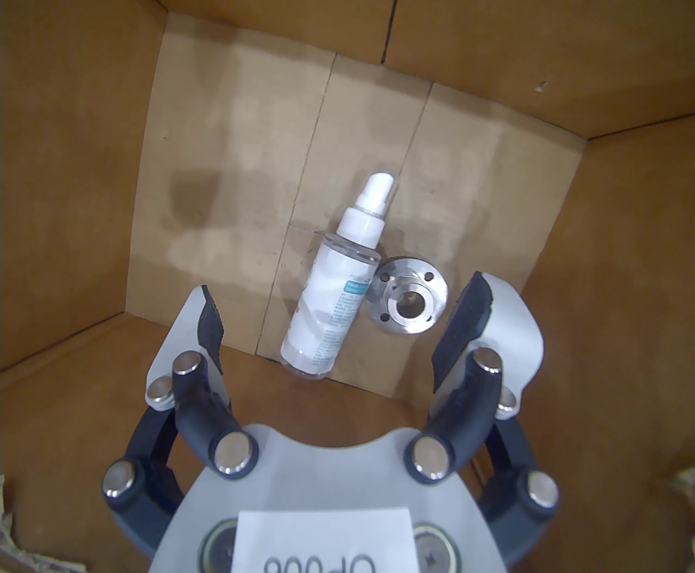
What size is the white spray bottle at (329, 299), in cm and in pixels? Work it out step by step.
Physical span ≈ 13.0 cm
Opposite edges: (299, 371), (383, 174)
Span in the image = √((383 − 299)² + (371 − 174)²) = 214 px
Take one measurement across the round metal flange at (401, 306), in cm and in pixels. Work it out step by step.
Physical span ≈ 5.4 cm
Opposite edges: (390, 331), (424, 261)
Span in the image = √((424 − 390)² + (331 − 261)²) = 78 px
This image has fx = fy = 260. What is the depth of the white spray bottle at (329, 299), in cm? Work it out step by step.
Depth = focal length × physical span / span in the image = 260 × 13.0 / 214 = 15.8 cm
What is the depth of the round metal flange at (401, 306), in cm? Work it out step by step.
Depth = focal length × physical span / span in the image = 260 × 5.4 / 78 = 18.0 cm
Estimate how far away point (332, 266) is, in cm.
14.9
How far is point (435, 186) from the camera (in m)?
0.16
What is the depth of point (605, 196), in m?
0.13
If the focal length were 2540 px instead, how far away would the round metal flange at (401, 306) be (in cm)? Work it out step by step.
Depth = focal length × physical span / span in the image = 2540 × 5.4 / 78 = 175.8 cm
